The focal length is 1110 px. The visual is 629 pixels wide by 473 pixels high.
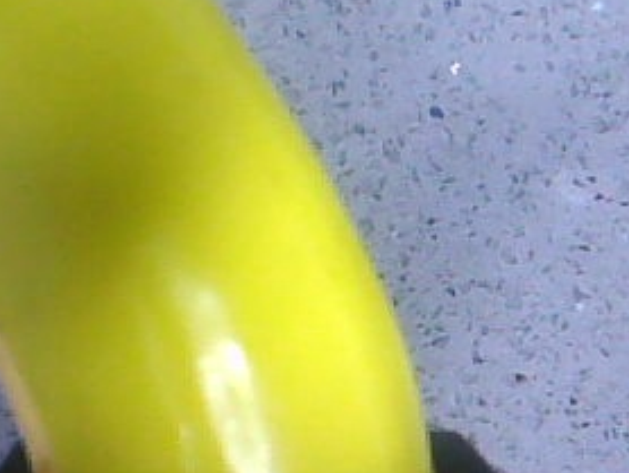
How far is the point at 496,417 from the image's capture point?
0.245 m

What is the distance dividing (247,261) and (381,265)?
0.154 meters

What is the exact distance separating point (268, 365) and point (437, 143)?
16.6 centimetres

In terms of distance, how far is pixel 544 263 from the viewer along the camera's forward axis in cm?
25.3

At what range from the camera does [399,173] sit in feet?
0.807

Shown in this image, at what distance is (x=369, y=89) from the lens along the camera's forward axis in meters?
0.246

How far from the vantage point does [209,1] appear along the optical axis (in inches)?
3.77

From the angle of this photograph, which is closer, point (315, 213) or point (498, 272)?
point (315, 213)

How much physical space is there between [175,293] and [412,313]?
160 millimetres

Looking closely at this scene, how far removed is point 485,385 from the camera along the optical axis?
245mm

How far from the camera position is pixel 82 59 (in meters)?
0.086

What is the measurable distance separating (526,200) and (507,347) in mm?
33

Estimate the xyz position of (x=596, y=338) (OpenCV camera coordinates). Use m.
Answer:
(0.063, 0.023, 0.254)

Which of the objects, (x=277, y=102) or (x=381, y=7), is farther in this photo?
(x=381, y=7)

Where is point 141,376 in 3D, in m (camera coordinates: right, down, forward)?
(-0.014, 0.011, 0.087)

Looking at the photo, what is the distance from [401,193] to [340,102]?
0.024 m

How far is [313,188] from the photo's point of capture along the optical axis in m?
0.096

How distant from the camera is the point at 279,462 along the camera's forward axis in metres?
0.088

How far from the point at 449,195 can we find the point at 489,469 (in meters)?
0.147

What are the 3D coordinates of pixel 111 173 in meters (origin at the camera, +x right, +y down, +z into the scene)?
(-0.016, -0.005, 0.086)

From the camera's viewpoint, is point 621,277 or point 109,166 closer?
point 109,166
